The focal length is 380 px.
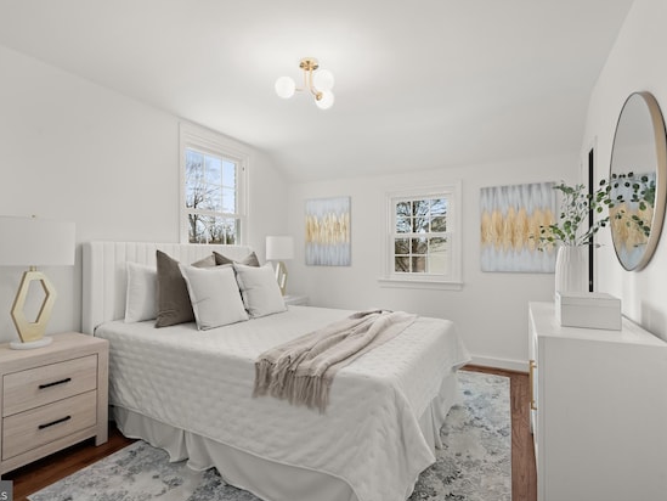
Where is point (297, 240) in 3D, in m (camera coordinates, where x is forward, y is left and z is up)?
(5.20, 0.51, 0.14)

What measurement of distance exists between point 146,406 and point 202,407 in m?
0.50

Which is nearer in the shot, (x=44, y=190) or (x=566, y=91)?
(x=44, y=190)

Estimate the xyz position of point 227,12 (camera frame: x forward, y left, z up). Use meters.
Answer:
(2.04, 0.58, 1.29)

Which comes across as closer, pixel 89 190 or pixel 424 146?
pixel 89 190

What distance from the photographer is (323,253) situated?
5.01 metres

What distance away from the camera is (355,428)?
1628mm

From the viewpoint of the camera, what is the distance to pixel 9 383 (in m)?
1.91

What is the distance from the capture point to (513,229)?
3.99 meters

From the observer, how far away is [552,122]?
3.51 metres

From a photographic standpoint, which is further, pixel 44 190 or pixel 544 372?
pixel 44 190

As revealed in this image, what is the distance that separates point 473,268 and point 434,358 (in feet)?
6.92

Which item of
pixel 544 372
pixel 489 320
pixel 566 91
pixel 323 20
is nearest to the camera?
pixel 544 372

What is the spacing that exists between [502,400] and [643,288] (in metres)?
1.68

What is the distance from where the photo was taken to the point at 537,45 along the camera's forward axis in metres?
2.43

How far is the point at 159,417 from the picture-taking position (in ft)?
7.22

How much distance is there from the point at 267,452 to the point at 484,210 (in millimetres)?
3321

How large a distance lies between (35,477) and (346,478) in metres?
1.71

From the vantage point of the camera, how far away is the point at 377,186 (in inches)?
185

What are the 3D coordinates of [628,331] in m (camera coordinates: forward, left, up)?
(1.70, -1.27, -0.35)

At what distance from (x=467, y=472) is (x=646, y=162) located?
1760 millimetres

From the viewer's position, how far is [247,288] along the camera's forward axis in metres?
3.10

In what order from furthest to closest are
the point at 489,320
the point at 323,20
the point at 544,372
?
the point at 489,320, the point at 323,20, the point at 544,372
